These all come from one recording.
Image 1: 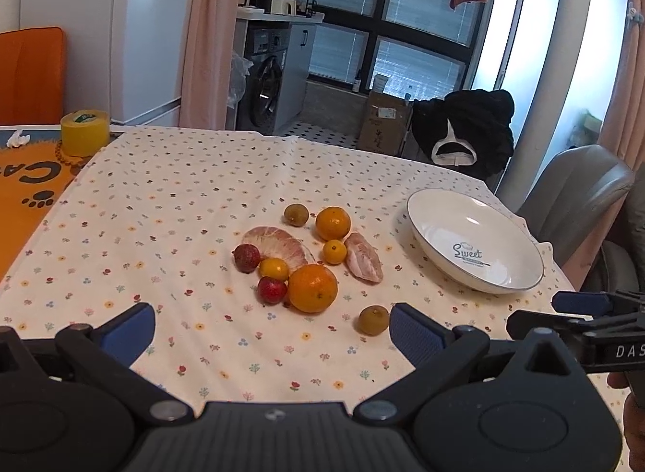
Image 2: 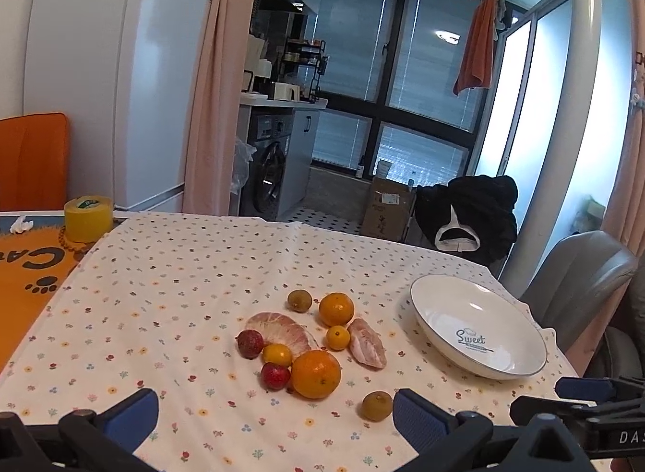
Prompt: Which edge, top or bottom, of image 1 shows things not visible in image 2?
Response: Bottom

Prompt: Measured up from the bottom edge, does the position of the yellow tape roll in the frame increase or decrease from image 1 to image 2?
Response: Decrease

